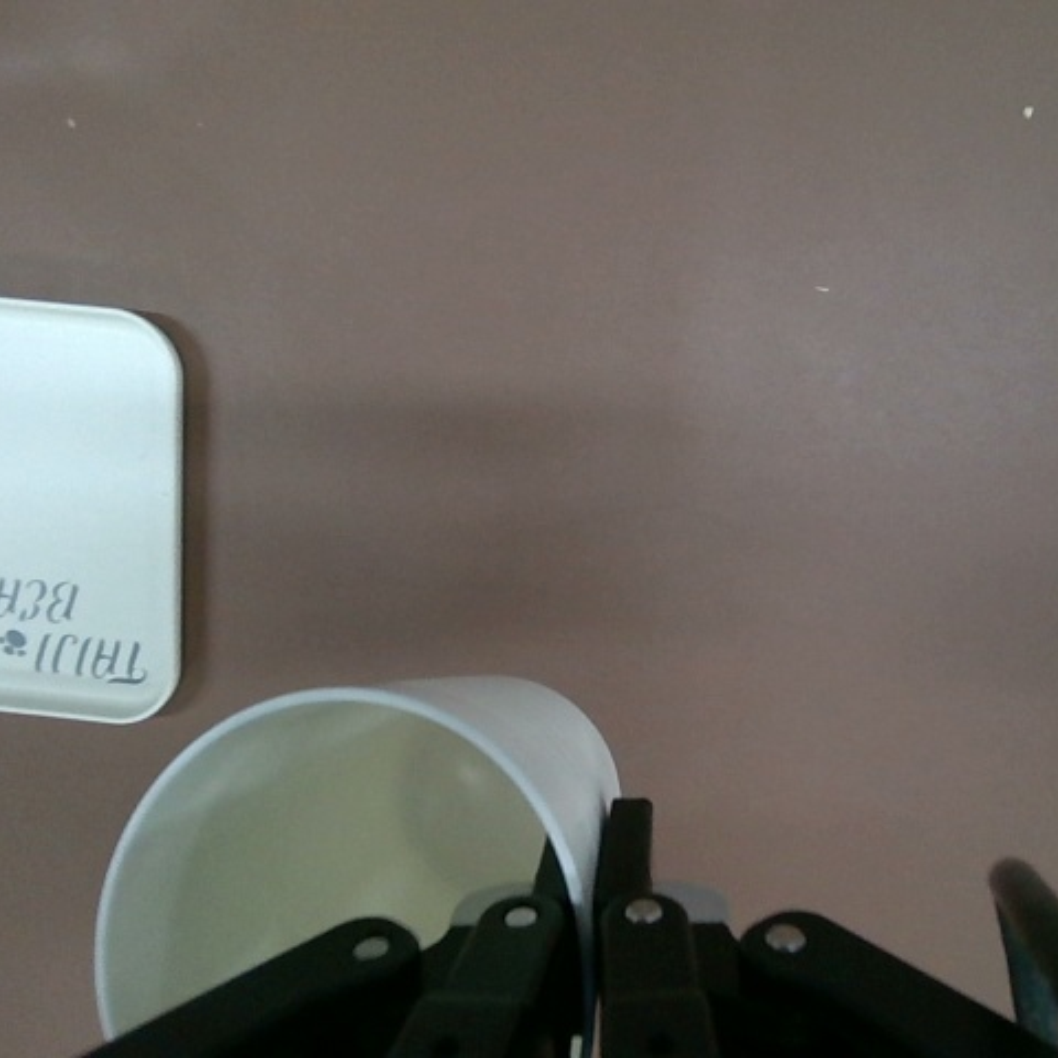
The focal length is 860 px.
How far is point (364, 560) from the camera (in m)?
0.452
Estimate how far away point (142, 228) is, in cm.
42.6
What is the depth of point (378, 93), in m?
0.413
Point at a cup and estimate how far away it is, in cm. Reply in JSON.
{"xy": [331, 805], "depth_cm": 18.9}
